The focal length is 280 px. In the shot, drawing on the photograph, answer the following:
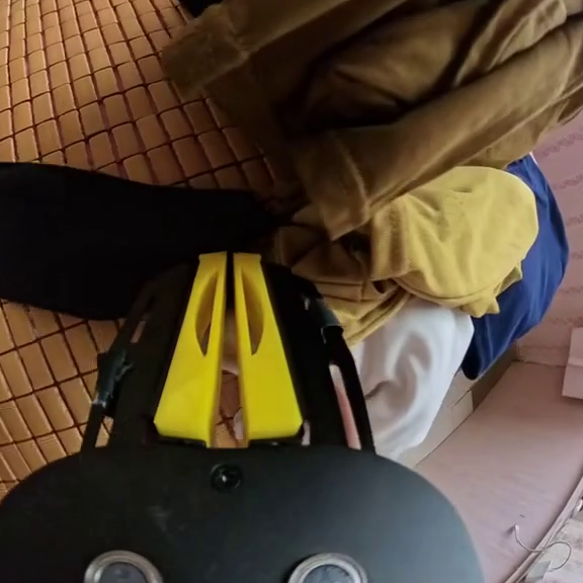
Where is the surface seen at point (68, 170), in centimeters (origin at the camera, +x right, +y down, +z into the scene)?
(-19.5, -10.6, 18.4)

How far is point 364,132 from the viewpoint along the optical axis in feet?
0.29

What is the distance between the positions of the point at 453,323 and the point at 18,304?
0.37 meters

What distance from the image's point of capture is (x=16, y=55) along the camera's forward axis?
150mm

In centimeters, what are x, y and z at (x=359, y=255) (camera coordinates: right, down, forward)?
(4.0, -2.0, 16.6)

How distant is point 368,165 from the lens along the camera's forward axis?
9.2cm

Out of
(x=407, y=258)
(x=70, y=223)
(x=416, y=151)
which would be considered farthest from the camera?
(x=70, y=223)

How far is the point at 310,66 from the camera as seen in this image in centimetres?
7.5

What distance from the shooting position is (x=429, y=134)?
87 mm

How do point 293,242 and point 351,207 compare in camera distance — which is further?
point 293,242

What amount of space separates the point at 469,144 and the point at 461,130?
0.051 ft

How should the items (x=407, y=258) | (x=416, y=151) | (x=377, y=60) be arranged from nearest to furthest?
(x=377, y=60), (x=416, y=151), (x=407, y=258)

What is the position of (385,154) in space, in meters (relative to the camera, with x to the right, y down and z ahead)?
(0.034, -0.045, 0.090)

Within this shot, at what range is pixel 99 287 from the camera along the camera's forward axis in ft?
0.66

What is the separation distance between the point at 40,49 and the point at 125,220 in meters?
0.28

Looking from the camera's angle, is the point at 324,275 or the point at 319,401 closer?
the point at 319,401

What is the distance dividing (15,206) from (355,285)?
28.8cm

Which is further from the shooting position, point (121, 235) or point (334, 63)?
point (121, 235)

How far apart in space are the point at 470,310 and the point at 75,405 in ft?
1.12

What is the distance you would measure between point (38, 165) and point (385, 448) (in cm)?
38.3

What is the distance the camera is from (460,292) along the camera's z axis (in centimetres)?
18.3

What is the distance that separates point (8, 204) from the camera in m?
0.16

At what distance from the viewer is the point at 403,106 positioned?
84 mm
